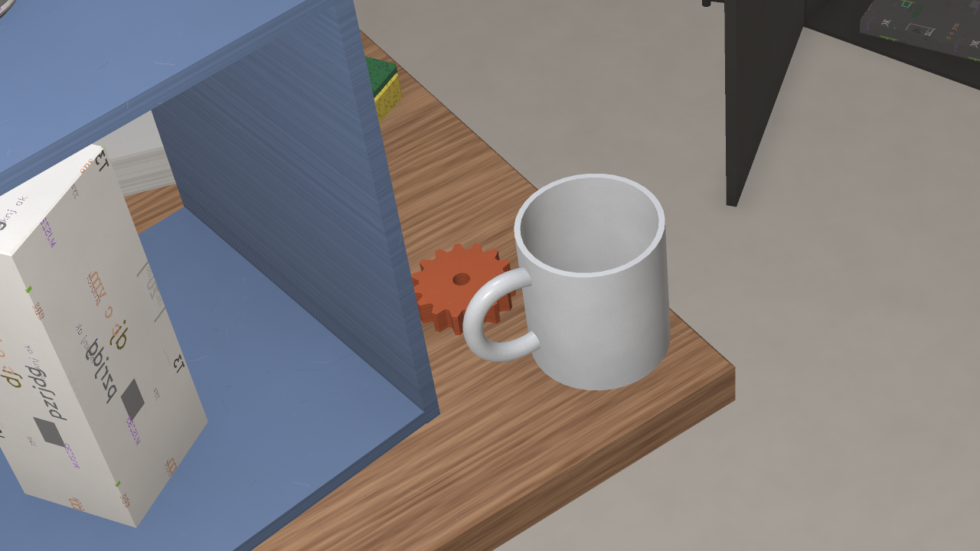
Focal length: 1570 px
[request] Of point <626, 17> and the box near <87, 348>, which is a longer way from the camera? Return JSON.
[reply] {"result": "point <626, 17>"}
[request] Between the mug near <585, 309> and point <145, 235>, which is nearer the lens? Return JSON.
[reply] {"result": "mug near <585, 309>"}
[request] In this photo, does point <824, 193> lie less than 1000 mm from the point the shot was taken from? Return JSON.
[reply] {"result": false}
[request] depth from camera for the gear near <457, 285>
I need it in millimetres. Return JSON.
[reply] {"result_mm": 835}
